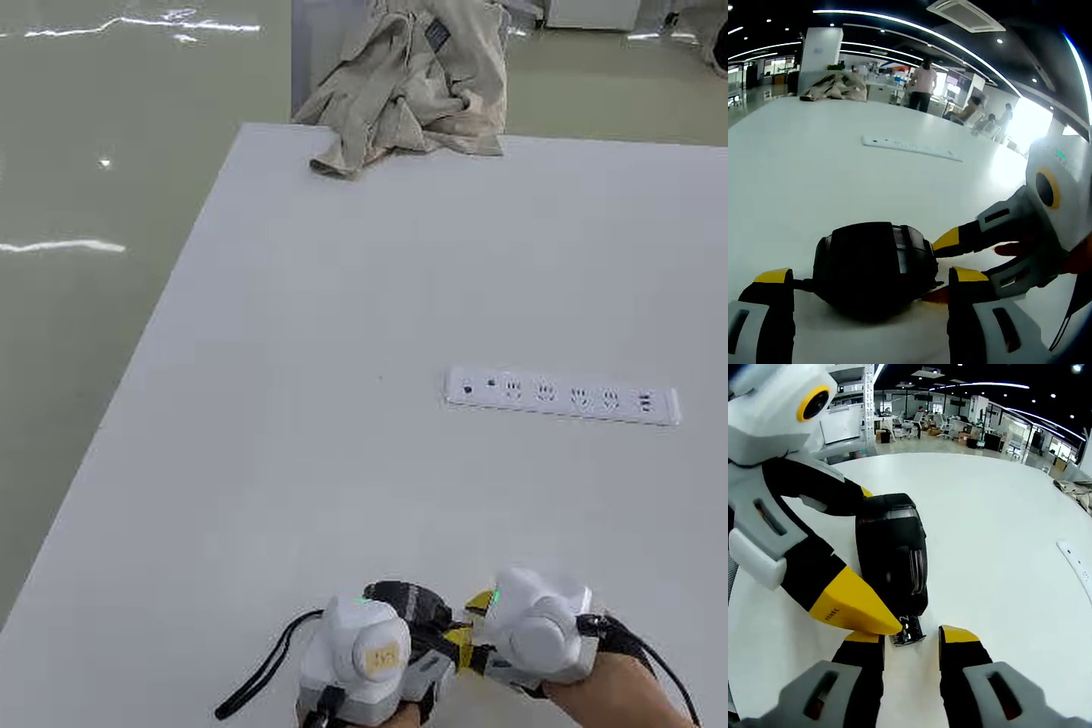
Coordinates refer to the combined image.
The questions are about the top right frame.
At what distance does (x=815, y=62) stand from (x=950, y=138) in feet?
17.595

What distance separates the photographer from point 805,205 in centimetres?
17.0

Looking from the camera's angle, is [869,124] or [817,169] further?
[869,124]

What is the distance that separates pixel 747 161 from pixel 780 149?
7.4 cm

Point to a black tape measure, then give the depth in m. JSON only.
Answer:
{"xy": [872, 264], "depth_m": 0.068}

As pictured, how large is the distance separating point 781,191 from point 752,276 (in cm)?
12.7

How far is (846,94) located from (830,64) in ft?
15.593

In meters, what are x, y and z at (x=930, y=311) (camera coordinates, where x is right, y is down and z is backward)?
(0.028, 0.129, -0.124)

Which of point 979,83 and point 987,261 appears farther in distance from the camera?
point 979,83

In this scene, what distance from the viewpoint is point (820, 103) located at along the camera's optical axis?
56.2 centimetres

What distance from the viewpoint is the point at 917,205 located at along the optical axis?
244 millimetres

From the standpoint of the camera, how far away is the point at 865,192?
0.741 ft

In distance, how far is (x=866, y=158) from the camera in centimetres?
30.0

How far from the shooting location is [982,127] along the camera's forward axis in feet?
10.668

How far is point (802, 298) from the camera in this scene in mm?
90

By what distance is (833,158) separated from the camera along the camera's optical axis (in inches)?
10.53

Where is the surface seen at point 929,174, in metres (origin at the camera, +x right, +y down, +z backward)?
(0.040, -0.016, -0.333)

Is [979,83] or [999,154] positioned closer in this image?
[999,154]
